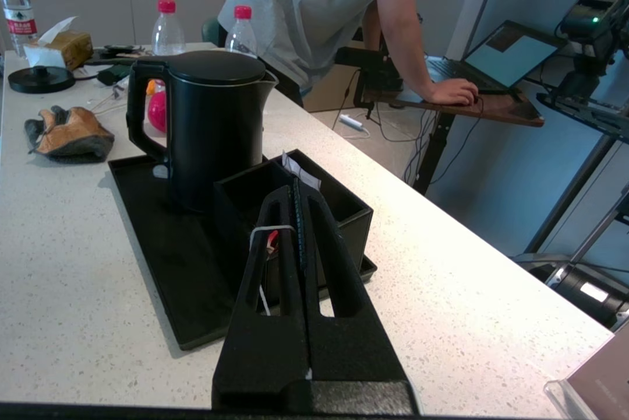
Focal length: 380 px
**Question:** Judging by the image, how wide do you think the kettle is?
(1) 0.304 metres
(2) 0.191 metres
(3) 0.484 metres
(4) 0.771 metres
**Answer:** 2

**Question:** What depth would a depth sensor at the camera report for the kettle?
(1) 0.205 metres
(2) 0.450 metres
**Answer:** 2

